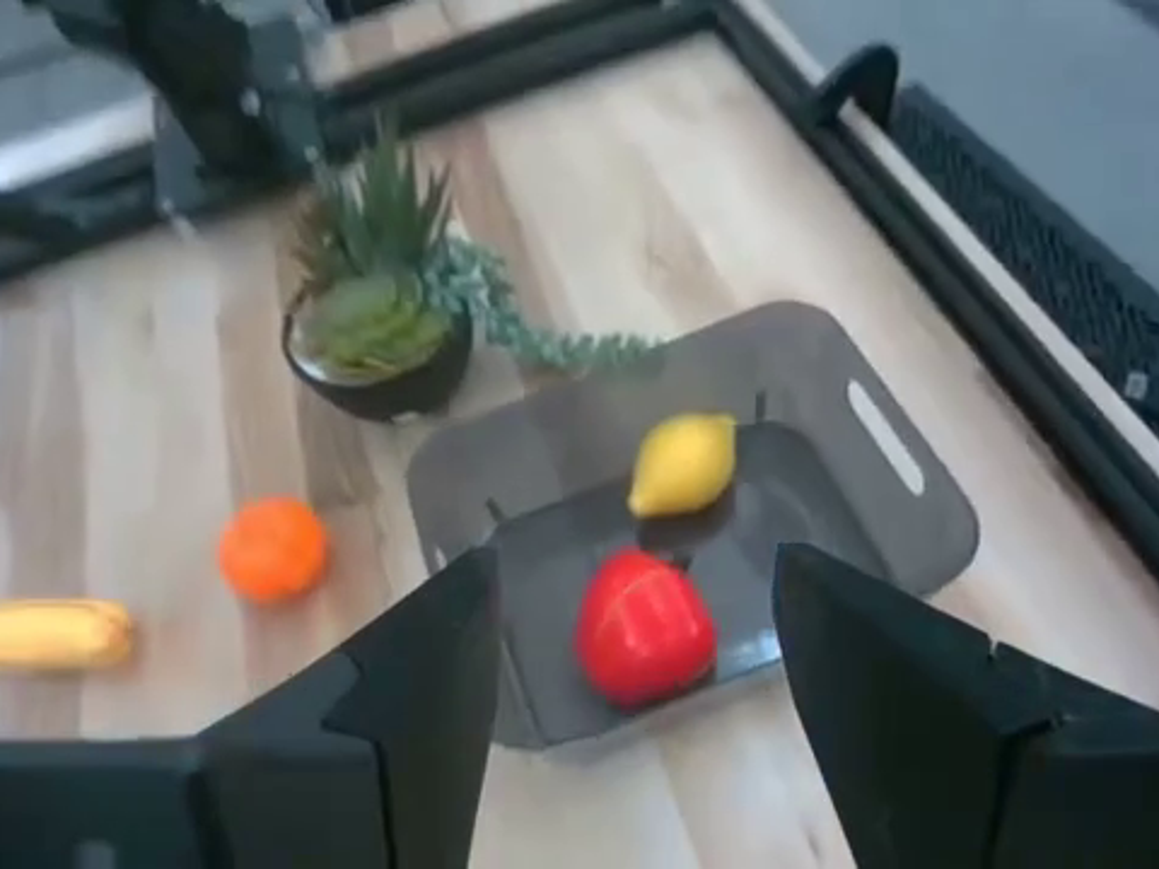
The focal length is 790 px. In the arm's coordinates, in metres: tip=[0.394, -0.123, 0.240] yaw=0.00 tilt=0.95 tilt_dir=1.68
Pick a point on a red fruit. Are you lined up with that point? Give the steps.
Red fruit: pixel (645, 638)
Going straight down, the gripper lands at: (680, 824)
Error right in the picture: about -0.008 m
Error up in the picture: about 0.059 m
Picture right, in the arm's axes = (cos(yaw), sin(yaw)) = (cos(0.00), sin(0.00)) = (1.000, 0.000)
Picture up, in the arm's axes = (-sin(yaw), cos(yaw)) = (0.000, 1.000)
Move = error right * picture right + error up * picture up = -0.008 * (1.000, 0.000) + 0.059 * (0.000, 1.000) = (-0.008, 0.059) m
Target = tip + move = (0.394, -0.123) + (-0.008, 0.059) = (0.386, -0.064) m
Length of the move = sqrt((-0.008)^2 + 0.059^2) = 0.060 m
Lined up (within 0.02 m)? 0.060 >= 0.02, so no
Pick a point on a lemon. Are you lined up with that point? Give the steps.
Lemon: pixel (684, 471)
Going straight down, the gripper lands at: (680, 824)
Error right in the picture: about 0.012 m
Error up in the picture: about 0.139 m
Picture right, in the arm's axes = (cos(yaw), sin(yaw)) = (cos(0.00), sin(0.00)) = (1.000, 0.000)
Picture up, in the arm's axes = (-sin(yaw), cos(yaw)) = (0.000, 1.000)
Move = error right * picture right + error up * picture up = 0.012 * (1.000, 0.000) + 0.139 * (0.000, 1.000) = (0.012, 0.139) m
Target = tip + move = (0.394, -0.123) + (0.012, 0.139) = (0.406, 0.016) m
Length of the move = sqrt(0.012^2 + 0.139^2) = 0.140 m
Lined up (within 0.02 m)? 0.140 >= 0.02, so no
